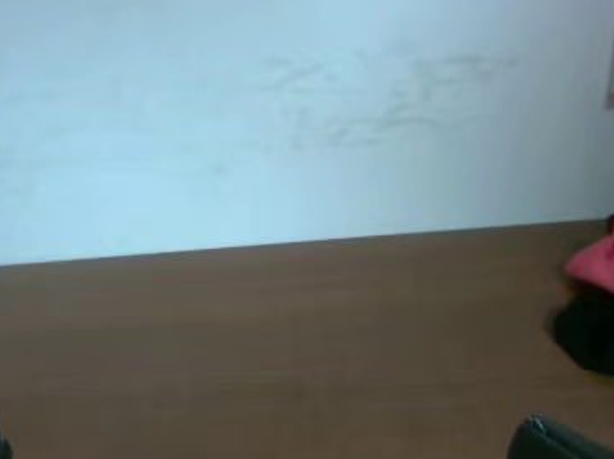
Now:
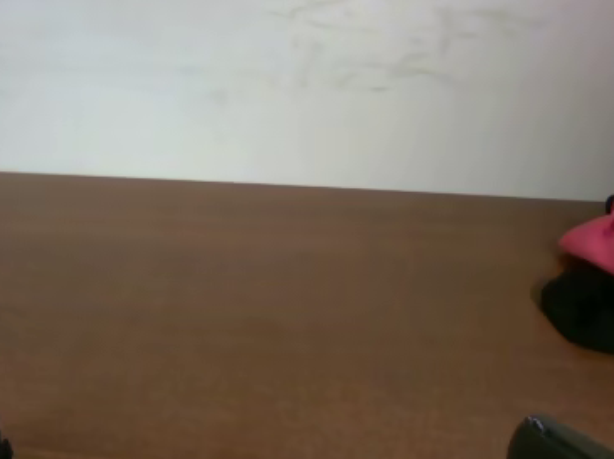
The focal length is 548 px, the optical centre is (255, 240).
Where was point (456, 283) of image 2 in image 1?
[469, 322]
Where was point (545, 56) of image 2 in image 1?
[525, 90]
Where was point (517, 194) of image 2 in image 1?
[520, 222]
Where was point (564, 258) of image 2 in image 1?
[572, 283]
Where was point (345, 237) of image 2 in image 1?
[357, 289]
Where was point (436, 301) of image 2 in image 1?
[451, 344]
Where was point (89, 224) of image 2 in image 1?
[112, 306]
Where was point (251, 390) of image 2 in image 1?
[280, 457]
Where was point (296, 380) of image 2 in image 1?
[323, 442]
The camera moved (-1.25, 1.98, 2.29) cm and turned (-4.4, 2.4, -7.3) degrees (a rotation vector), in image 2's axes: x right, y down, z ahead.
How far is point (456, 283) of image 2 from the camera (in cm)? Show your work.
In image 1: (469, 322)
Lens distortion: small
Without the rotation = (469, 322) rotated by (4.4, -2.4, 7.3) degrees = (432, 303)
Shift in x = 432 - 456 = -24 px
Pixels from centre = 432 - 255 = 177 px
Depth = (focal length * move right - pixels from centre * move ahead) / shift = (548 * (-1.25) - 177 * 2.29) / (-24) = (-685 - 405.33) / (-24) = -1090.33 / (-24) = 45.4 cm
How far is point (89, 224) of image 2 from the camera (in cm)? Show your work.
In image 1: (112, 306)
Lens distortion: small
Without the rotation = (112, 306) rotated by (4.4, -2.4, 7.3) degrees = (83, 244)
Shift in y = 244 - 224 = 20 px
Pixels from centre = 244 - 240 = 4 px
Depth = (focal length * move down - pixels from centre * move ahead) / shift = (548 * 1.98 - 4 * 2.29) / 20 = (1085.04 - 9.16) / 20 = 1075.88 / 20 = 53.8 cm
